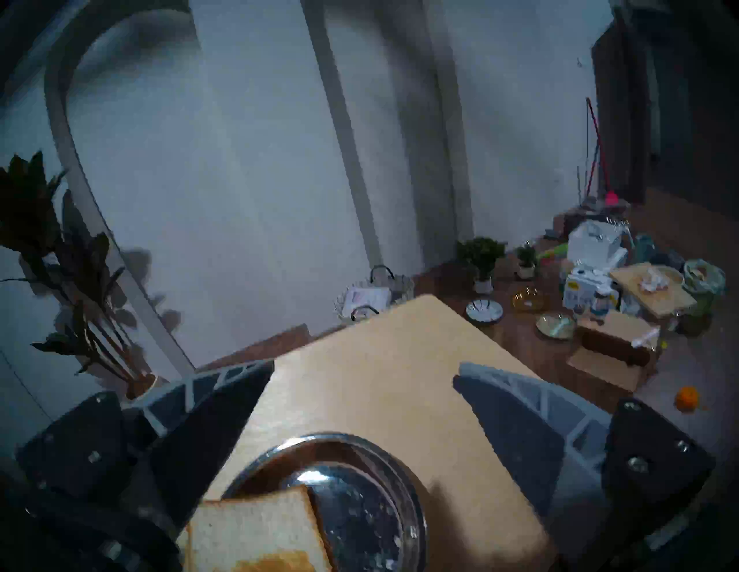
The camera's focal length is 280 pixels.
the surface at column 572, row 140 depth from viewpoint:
87.1 inches.
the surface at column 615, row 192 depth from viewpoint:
106.5 inches.
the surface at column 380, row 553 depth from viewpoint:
8.1 inches.
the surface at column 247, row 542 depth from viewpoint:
8.1 inches.
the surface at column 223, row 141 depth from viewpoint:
52.8 inches.
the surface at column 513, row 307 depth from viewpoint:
60.2 inches.
